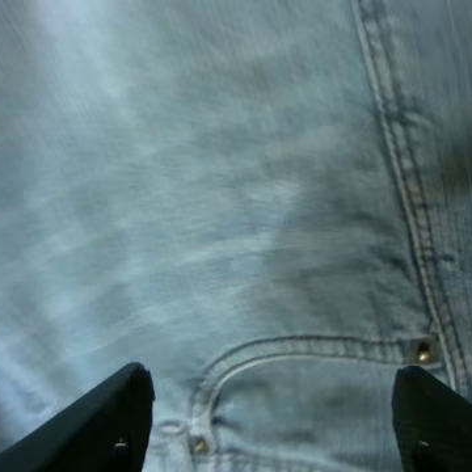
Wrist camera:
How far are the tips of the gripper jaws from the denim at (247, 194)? about 0.073m
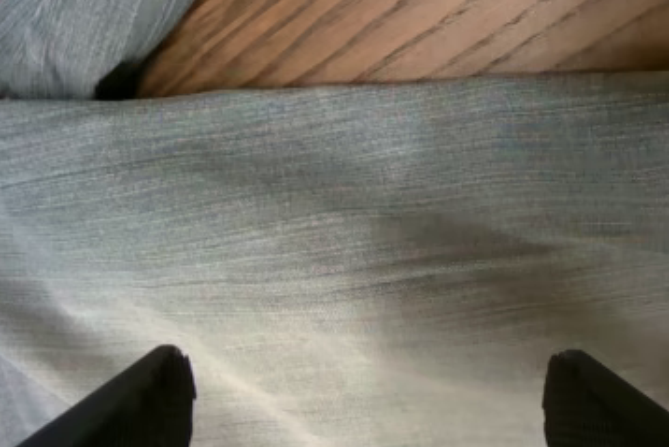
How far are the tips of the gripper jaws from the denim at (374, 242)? about 0.097m
